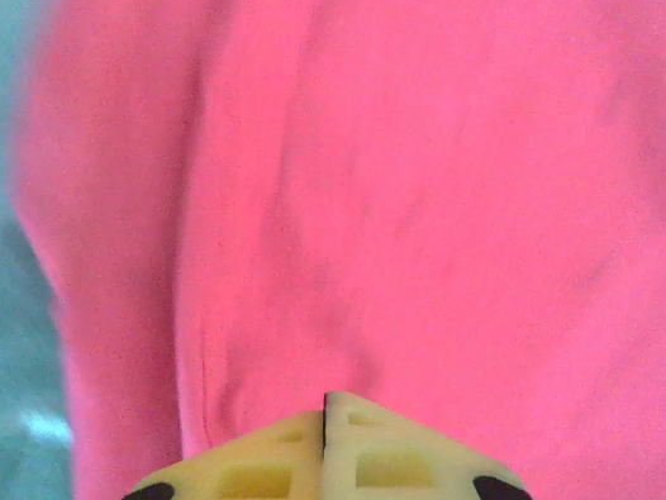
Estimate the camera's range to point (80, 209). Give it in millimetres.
about 147 millimetres

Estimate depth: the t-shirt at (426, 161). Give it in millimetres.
about 197 millimetres

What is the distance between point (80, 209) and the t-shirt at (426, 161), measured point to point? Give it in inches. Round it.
about 5 inches

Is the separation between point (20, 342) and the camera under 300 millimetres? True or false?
true

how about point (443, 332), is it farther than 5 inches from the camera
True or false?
true

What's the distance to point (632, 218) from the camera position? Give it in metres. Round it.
about 0.26 metres

